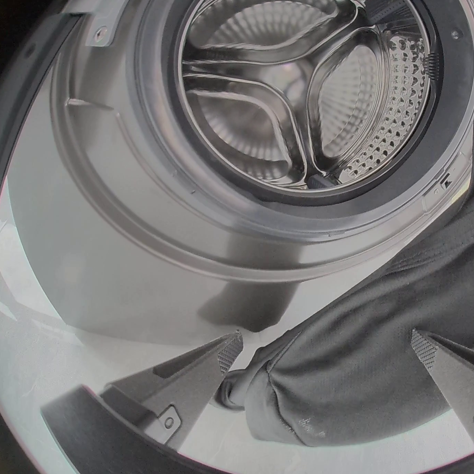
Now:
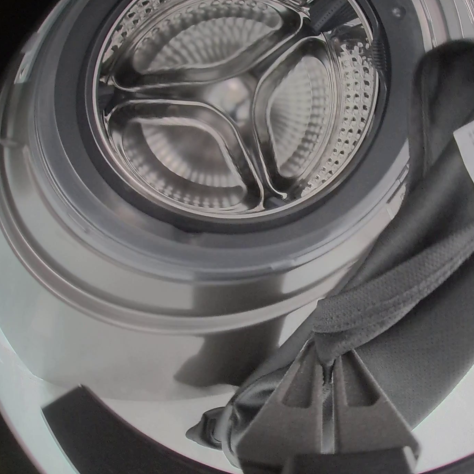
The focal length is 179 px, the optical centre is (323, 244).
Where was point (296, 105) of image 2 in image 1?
[342, 89]
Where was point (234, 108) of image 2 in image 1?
[286, 87]
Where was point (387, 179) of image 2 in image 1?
[427, 176]
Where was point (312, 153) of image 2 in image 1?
[355, 136]
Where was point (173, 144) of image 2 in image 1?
[223, 116]
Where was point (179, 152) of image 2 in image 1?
[227, 123]
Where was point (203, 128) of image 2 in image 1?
[258, 104]
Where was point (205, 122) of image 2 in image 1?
[261, 99]
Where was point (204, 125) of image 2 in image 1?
[259, 102]
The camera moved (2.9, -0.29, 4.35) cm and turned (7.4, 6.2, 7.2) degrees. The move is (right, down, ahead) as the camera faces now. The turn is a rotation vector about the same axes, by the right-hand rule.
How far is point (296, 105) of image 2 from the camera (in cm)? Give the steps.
Same point in image 1: (342, 89)
Lens distortion: too large to triangulate
Depth by eye ≈ 34.2 cm
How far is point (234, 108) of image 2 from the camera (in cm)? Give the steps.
Same point in image 1: (286, 87)
Lens distortion: too large to triangulate
Depth by eye ≈ 26.1 cm
